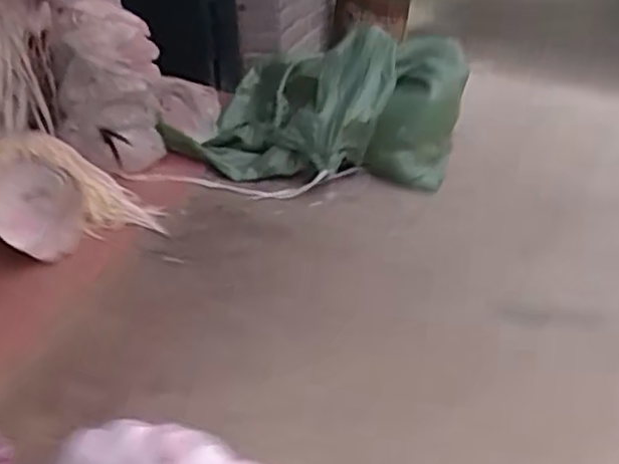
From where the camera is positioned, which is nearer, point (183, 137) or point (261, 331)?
point (261, 331)

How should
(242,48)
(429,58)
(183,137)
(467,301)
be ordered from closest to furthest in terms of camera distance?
(467,301) < (429,58) < (183,137) < (242,48)

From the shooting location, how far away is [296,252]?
1.574 metres

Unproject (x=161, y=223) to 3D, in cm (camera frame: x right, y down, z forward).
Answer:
(-33.1, -1.9, 164.8)

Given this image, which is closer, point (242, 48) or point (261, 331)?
point (261, 331)

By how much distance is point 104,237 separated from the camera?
161.2cm

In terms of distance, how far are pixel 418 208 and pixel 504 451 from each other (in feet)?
2.549

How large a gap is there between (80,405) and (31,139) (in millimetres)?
717

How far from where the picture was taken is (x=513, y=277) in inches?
61.12

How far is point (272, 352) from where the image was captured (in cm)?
129.6

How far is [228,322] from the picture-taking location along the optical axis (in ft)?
4.593

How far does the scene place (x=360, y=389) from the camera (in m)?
1.190

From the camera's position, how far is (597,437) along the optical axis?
1.030m

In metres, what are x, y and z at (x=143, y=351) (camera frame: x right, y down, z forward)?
(-0.302, 0.217, 1.342)

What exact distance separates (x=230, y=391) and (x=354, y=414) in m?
0.218

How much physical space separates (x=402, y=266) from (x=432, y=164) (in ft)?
1.147

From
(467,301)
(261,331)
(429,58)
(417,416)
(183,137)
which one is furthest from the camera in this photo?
(183,137)

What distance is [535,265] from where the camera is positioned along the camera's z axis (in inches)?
61.47

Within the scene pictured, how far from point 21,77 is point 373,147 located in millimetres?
903

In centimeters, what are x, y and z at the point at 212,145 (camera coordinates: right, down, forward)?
(-25.6, -23.0, 194.2)

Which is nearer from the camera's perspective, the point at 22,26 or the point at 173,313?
the point at 173,313

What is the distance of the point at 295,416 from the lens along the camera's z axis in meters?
1.153

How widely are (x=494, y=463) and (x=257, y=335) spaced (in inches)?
19.68
